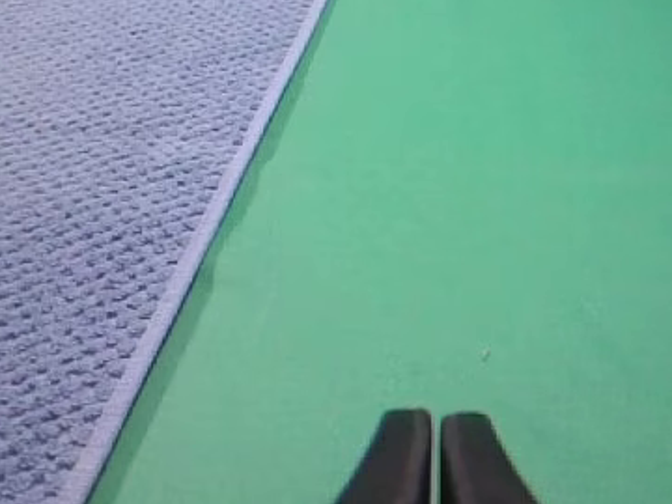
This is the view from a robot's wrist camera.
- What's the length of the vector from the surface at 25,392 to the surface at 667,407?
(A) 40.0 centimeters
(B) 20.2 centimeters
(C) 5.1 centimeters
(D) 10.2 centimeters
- B
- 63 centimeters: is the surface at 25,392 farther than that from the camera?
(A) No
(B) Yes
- A
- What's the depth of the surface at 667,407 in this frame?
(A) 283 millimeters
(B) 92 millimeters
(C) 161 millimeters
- A
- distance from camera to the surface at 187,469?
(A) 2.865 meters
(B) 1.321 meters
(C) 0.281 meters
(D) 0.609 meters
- C
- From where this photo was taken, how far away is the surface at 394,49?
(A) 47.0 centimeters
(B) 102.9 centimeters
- A
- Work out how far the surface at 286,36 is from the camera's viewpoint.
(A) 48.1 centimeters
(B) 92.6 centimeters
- A
